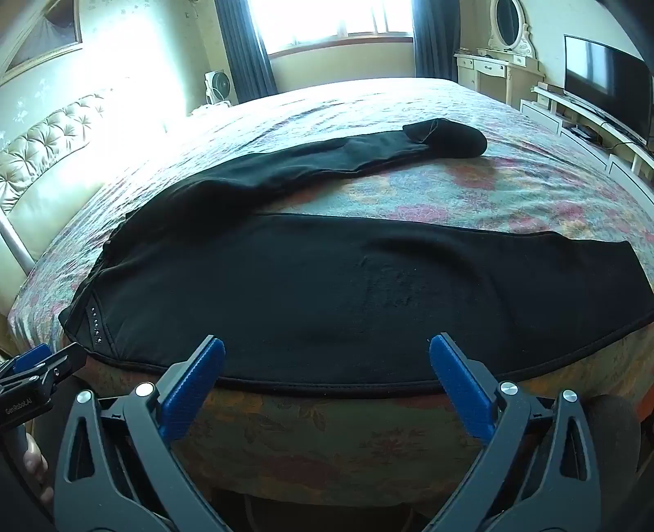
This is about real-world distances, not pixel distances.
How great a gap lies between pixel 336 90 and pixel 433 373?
1.26 m

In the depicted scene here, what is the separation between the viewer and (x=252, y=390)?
157 mm

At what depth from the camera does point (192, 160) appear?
23.91 inches

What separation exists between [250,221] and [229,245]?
1.73 inches

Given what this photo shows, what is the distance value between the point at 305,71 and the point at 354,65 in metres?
0.58

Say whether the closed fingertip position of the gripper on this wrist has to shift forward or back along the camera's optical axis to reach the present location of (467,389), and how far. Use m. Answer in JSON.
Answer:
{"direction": "back", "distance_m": 0.055}

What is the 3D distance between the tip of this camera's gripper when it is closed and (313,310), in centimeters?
6.8

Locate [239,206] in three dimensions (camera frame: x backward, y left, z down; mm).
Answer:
(-314, 116, -75)

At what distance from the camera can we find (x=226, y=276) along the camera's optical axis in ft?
0.78

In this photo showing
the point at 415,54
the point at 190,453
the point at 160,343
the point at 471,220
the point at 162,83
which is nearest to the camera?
the point at 190,453

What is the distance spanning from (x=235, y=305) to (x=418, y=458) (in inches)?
7.36

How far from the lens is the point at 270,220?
0.29 metres

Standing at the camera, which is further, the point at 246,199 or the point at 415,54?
the point at 415,54

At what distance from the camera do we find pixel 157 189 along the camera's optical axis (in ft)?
1.68

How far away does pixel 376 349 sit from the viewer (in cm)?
16.4

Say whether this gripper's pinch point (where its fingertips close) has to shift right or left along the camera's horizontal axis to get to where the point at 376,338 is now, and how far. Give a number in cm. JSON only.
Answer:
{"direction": "right", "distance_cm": 3.4}

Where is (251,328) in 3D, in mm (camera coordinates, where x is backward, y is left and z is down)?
(-192, 60, 52)

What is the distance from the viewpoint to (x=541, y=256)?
0.19 m

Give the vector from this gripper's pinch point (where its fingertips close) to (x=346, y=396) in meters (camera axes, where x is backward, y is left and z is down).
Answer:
(-0.017, -0.011, 0.049)

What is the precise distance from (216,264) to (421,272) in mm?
202

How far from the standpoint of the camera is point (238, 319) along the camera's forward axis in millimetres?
200

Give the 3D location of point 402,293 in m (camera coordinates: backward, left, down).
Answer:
(-0.193, -0.060, 0.024)

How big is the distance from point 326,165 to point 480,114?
543mm

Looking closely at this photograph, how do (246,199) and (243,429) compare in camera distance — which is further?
(246,199)

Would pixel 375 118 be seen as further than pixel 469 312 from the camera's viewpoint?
Yes

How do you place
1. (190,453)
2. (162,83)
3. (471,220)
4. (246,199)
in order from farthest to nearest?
(162,83), (246,199), (471,220), (190,453)

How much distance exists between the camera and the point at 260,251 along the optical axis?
25.4cm
